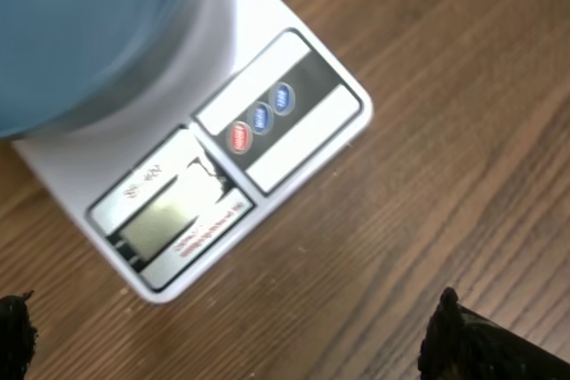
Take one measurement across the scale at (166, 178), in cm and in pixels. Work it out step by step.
Physical span ~ 15.2 cm
Edge pixels: (79, 227), (300, 21)
Span in the image = sqrt((300 - 79)**2 + (227 - 21)**2) = 302 px
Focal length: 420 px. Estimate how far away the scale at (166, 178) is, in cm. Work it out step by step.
Distance from the camera = focal length * physical span / span in the image = 420 * 15.2 / 302 = 21.1 cm
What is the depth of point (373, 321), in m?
0.209
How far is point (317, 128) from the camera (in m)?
0.206
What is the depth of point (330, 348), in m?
0.209
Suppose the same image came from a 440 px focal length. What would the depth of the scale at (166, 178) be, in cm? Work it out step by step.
Distance from the camera = focal length * physical span / span in the image = 440 * 15.2 / 302 = 22.1 cm
